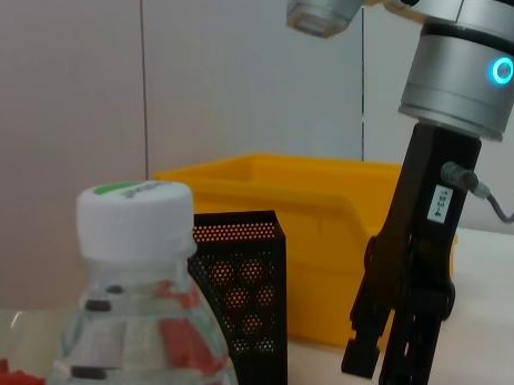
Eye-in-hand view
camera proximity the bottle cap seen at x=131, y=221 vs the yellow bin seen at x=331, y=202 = The bottle cap
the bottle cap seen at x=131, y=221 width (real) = 31 mm
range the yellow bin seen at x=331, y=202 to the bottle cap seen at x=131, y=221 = 303 mm
